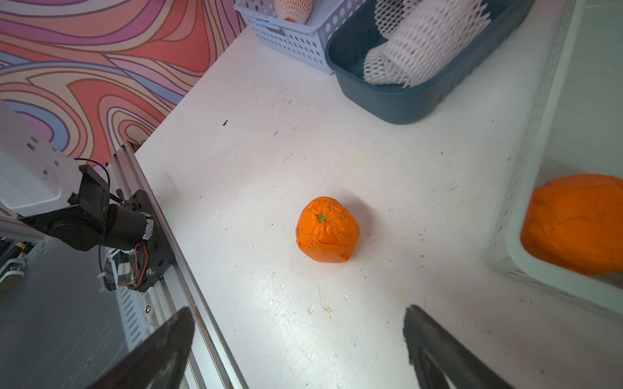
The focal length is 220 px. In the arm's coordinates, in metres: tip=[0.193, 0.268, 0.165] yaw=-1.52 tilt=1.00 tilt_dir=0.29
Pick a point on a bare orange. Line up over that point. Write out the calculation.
Bare orange: at (327, 231)
Spot straight below the gripper: (354, 319)
Offset right in the picture ≈ -0.010 m
Offset up in the picture ≈ 0.069 m
Picture right, in the arm's axes = (cos(yaw), sin(yaw)) = (cos(-1.52), sin(-1.52)) = (0.051, -0.999)
Picture up, in the arm's axes = (-sin(yaw), cos(yaw)) = (0.999, 0.051)
Move = offset right * picture right + offset up * picture up = -0.010 * (0.051, -0.999) + 0.069 * (0.999, 0.051) = (0.068, 0.014) m
Goal = tip + move = (0.193, 0.268) + (0.068, 0.014) = (0.261, 0.282) m
Length of the move = sqrt(0.068^2 + 0.014^2) = 0.069 m
Already lined up (within 0.02 m)? 0.069 >= 0.02, so no
